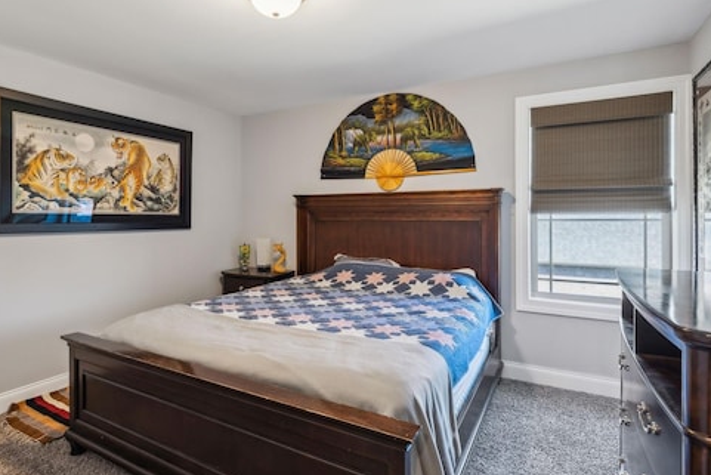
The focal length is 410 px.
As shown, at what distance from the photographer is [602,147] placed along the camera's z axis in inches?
124

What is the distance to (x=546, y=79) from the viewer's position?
3.27 meters

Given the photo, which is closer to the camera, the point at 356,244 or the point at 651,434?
the point at 651,434

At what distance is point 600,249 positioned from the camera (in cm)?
328

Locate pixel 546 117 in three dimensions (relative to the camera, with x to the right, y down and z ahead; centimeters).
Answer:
(145, -92, 328)

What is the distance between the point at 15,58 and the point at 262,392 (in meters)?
2.89

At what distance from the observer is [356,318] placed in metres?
2.35

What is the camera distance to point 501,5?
2308 millimetres

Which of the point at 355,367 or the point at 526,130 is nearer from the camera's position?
the point at 355,367

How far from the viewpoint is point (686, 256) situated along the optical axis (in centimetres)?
295

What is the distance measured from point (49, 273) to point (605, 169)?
13.5ft

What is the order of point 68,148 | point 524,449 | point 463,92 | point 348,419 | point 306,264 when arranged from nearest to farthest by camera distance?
point 348,419 → point 524,449 → point 68,148 → point 463,92 → point 306,264

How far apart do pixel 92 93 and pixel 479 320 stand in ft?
10.9

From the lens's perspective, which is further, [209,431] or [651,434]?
[209,431]

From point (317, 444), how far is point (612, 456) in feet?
6.01

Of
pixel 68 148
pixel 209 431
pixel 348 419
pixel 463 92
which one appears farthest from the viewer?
pixel 463 92

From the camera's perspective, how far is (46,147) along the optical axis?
2804mm

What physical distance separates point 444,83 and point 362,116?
2.59 feet

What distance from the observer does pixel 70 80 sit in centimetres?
295

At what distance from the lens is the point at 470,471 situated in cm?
219

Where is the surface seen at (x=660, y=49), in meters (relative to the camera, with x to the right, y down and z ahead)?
(2.06, -1.28, 2.97)

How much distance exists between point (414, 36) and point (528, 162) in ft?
4.55

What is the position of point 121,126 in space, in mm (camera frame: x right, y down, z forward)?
(-1955, -925, 3296)
